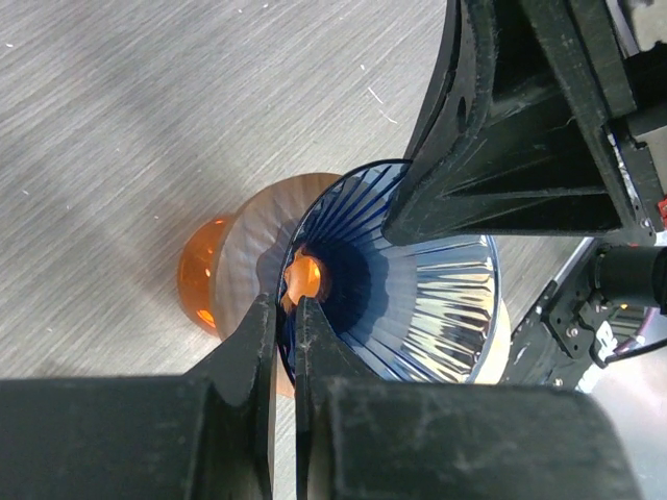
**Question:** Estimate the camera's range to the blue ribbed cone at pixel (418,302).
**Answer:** 195mm.

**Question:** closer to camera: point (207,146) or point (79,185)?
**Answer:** Point (79,185).

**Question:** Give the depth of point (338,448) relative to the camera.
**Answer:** 33mm.

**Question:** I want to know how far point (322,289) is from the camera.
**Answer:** 211mm.

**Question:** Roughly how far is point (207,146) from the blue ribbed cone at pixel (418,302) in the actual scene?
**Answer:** 196mm.

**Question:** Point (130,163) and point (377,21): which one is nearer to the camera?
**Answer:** Point (130,163).

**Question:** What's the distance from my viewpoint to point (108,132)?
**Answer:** 280mm.

